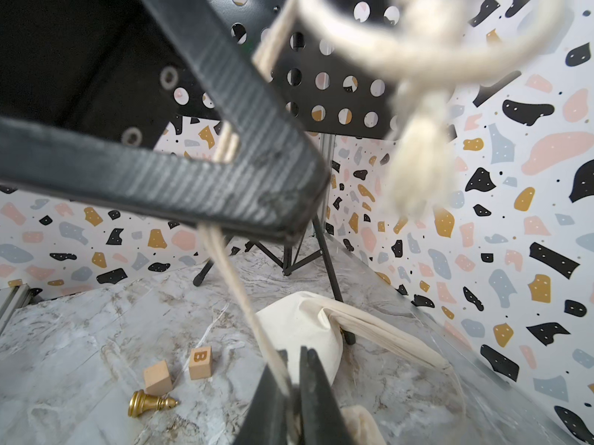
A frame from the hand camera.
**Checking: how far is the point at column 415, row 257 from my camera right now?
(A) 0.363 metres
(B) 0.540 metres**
B

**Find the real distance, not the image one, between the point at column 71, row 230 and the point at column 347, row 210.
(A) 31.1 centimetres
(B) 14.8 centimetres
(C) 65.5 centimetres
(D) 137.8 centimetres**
C

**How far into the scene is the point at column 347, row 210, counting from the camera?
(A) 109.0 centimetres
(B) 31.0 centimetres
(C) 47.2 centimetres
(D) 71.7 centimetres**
D

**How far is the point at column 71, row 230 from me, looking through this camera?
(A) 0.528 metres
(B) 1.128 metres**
A

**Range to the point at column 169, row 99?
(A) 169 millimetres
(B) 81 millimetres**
B

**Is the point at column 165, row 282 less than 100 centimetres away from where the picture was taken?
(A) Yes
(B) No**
A

